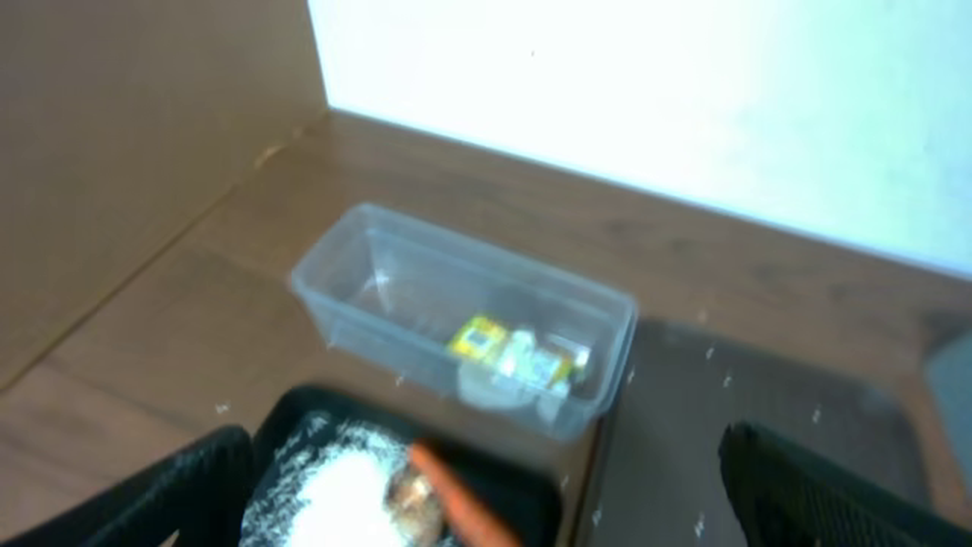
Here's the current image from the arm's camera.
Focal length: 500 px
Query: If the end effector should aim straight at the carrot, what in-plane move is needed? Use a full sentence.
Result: In the wrist camera view, aligning the jaws with the carrot takes a move of 0.021m left and 0.282m down.
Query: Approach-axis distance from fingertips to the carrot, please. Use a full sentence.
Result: The along-axis distance from the fingertips to the carrot works out to 0.216m.
